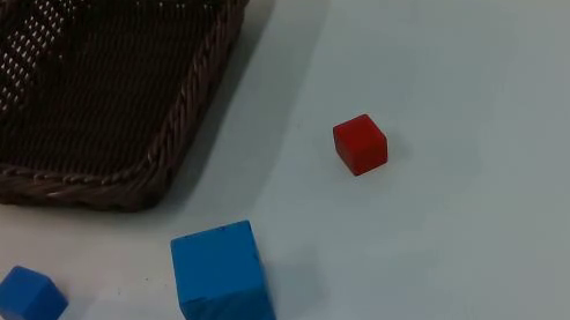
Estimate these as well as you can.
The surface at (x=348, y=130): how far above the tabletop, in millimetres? 28 mm
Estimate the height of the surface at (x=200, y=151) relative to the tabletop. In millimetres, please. 0 mm
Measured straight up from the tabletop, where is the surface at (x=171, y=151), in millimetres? 42 mm
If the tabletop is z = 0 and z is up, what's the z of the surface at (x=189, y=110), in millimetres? 47 mm
